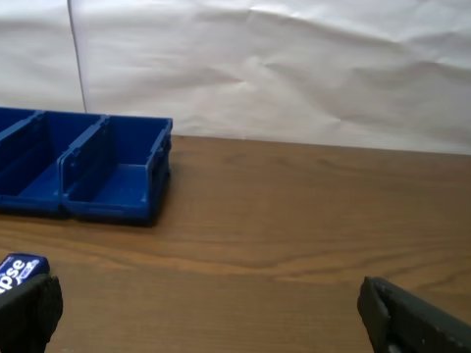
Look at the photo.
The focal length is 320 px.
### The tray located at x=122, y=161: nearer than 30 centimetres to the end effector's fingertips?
No.

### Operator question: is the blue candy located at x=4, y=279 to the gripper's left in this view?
Yes.

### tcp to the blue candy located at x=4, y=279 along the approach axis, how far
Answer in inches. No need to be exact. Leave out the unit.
5

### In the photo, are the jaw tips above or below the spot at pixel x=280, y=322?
Above.

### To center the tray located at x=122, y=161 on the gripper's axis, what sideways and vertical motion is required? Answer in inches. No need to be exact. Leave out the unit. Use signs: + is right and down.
(-6, 5)

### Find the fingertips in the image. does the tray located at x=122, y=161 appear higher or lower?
Higher.

